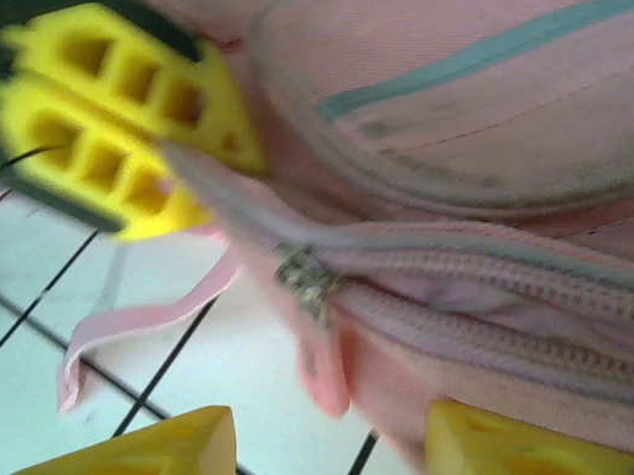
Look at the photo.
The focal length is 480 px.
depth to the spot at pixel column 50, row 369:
0.237 meters
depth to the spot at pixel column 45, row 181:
0.114 meters
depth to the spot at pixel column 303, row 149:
0.132 meters
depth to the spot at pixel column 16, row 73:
0.105 meters
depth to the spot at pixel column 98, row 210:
0.120 meters
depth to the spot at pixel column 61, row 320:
0.253 meters
